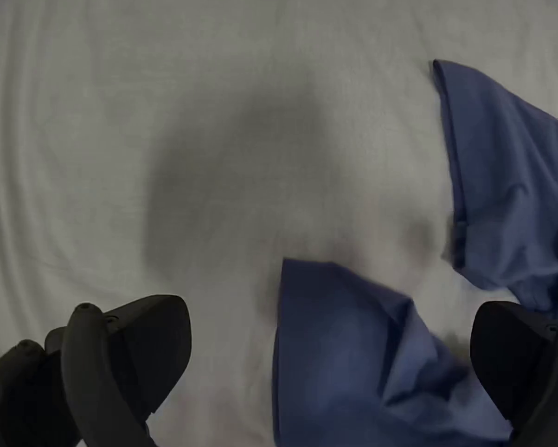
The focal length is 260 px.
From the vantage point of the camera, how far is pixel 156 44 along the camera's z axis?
0.511 ft

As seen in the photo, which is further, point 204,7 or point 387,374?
point 204,7

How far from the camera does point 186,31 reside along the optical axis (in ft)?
0.518

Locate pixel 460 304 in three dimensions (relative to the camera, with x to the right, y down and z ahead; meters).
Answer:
(0.105, 0.054, 0.128)

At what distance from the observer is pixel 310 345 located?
4.85 inches

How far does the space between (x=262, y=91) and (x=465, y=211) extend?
14.9 cm

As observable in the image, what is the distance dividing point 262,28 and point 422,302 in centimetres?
21.4

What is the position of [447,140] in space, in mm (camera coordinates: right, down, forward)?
(111, -53, 143)

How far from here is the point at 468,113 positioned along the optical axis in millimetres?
140

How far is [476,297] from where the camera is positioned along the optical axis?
0.129 meters

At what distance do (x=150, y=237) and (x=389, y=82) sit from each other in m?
0.179

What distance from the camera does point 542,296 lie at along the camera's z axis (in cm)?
12.1

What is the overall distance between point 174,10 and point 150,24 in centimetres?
2.4

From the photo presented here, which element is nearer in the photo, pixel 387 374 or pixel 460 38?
pixel 387 374

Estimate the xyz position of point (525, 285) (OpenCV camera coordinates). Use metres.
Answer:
(0.165, 0.053, 0.125)

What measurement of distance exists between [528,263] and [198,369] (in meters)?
0.210

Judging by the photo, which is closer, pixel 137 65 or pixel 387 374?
pixel 387 374

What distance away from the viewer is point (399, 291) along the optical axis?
13.0 centimetres

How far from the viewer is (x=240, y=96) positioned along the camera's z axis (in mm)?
148

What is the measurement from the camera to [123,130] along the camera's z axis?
144mm

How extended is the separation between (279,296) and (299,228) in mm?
36
